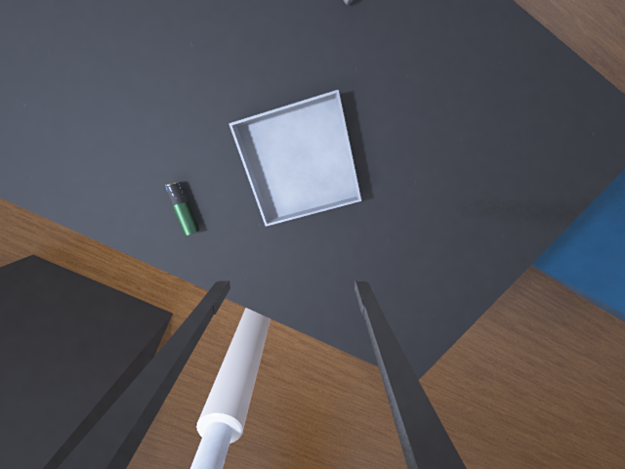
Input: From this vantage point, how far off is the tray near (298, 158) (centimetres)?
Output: roughly 31.6 cm
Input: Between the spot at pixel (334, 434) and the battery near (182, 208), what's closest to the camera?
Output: the battery near (182, 208)
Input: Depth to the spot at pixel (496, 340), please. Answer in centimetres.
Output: roughly 144.7 cm
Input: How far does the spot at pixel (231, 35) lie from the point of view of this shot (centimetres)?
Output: roughly 27.3 cm
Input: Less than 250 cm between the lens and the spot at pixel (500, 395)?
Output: yes
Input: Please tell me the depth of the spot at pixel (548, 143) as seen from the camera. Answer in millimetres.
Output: roughly 311 mm
